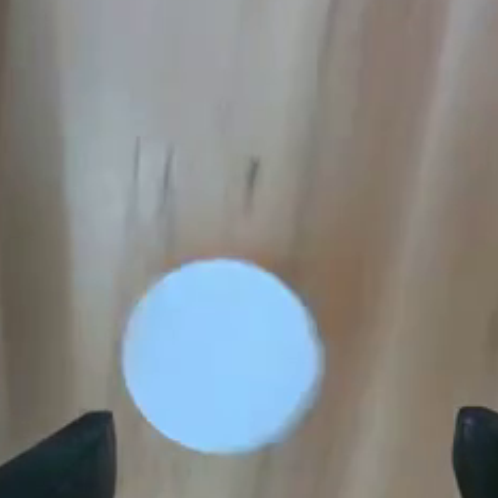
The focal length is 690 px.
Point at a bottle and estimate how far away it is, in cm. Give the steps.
Pixel: (220, 354)
Edge pixels: (150, 285), (293, 428)
Span in the image = sqrt((293 - 150)^2 + (428 - 285)^2) = 202 px
True span: about 4.7 cm
Distance from the camera = focal length * true span / span in the image = 690 * 4.7 / 202 = 16.1 cm
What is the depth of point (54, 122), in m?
0.216
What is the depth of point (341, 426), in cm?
22.9
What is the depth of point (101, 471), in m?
0.095
